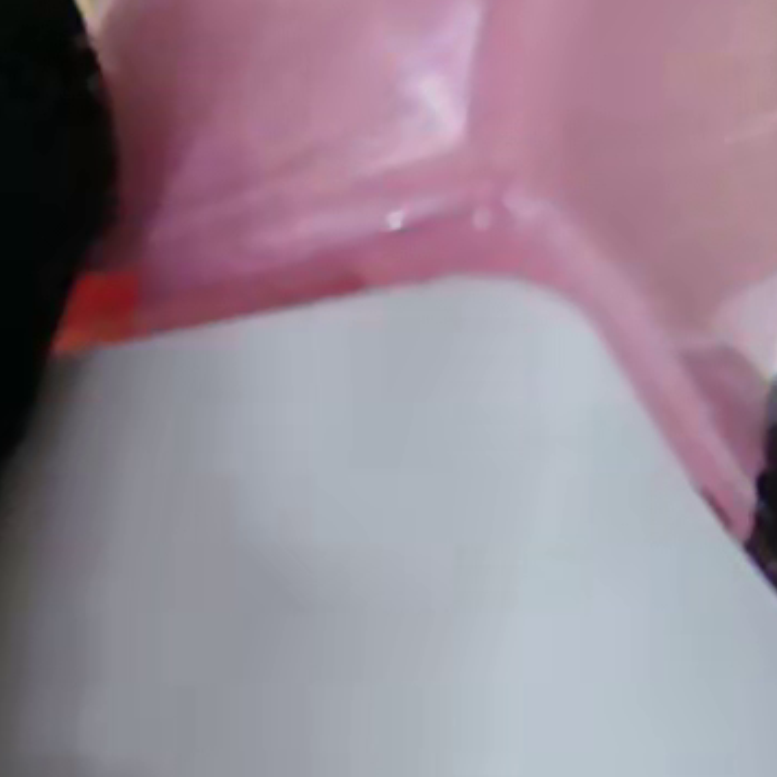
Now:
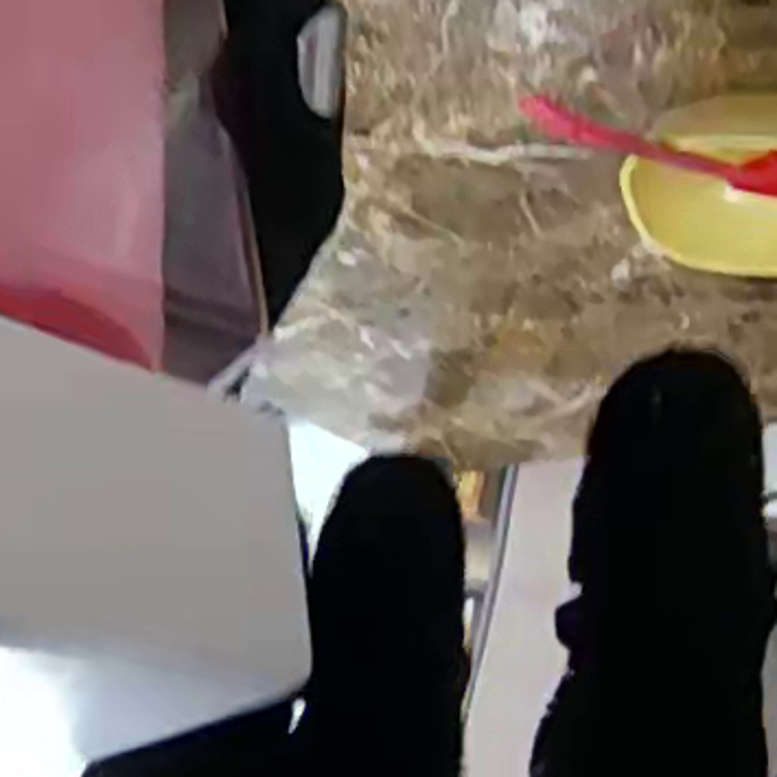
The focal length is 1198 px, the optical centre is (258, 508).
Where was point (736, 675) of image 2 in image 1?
moved
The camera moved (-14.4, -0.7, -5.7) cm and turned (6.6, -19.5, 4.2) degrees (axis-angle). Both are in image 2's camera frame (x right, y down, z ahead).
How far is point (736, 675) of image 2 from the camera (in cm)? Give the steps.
In image 1: it moved, so can't triangulate
Depth ≈ 12.1 cm
